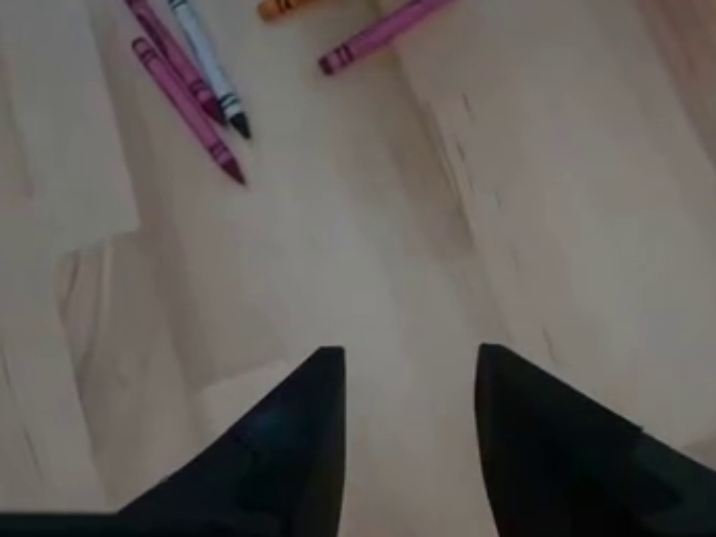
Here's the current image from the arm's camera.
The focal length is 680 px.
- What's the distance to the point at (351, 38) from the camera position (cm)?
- 31.9 centimetres
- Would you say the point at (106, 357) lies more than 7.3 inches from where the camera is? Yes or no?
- yes
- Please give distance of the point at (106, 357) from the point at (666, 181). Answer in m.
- 0.258 metres
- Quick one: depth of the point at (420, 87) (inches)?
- 12.5 inches
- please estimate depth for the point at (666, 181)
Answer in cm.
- 30.3 centimetres
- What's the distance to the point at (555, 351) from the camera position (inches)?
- 11.4 inches
